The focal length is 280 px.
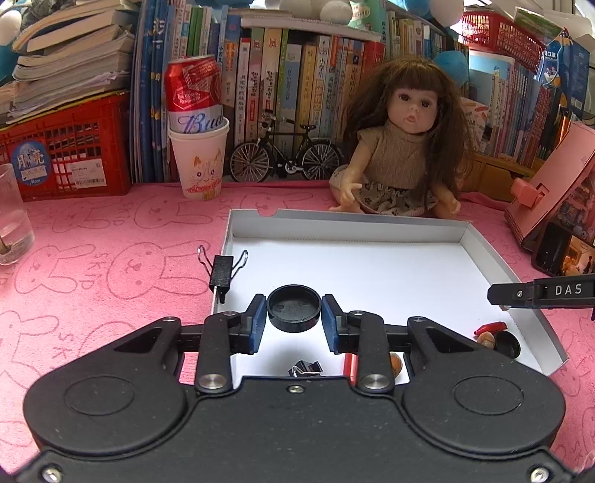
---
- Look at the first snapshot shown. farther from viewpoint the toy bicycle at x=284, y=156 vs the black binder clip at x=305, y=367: the toy bicycle
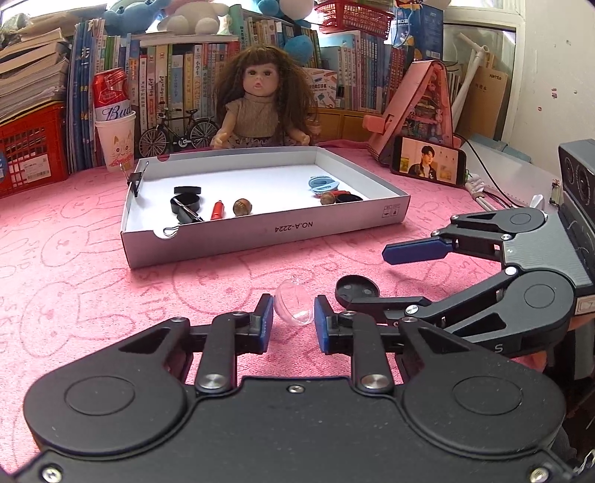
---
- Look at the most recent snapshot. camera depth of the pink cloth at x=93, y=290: 17 centimetres
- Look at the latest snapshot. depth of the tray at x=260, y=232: 24 centimetres
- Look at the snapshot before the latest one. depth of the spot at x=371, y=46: 34 centimetres
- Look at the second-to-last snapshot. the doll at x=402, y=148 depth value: 34 centimetres
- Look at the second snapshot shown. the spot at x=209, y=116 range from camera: 53 centimetres
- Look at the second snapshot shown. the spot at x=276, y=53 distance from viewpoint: 42 centimetres
